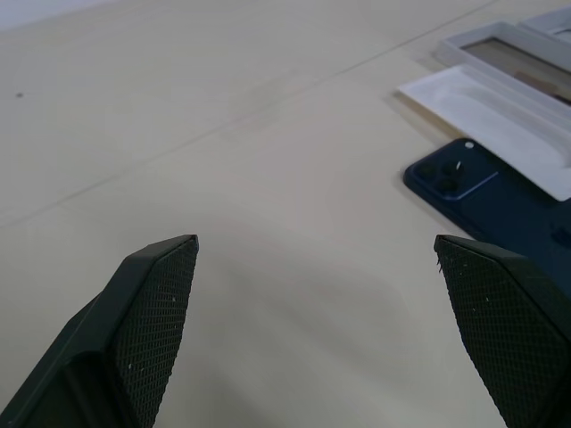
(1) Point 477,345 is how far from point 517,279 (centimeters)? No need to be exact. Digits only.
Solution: 2
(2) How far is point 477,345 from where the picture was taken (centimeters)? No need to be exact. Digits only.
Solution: 8
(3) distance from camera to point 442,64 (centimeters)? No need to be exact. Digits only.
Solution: 35
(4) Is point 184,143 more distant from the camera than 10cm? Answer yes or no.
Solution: Yes.
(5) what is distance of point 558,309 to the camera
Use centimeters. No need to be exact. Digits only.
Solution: 6
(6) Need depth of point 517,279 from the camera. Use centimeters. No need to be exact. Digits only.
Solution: 7
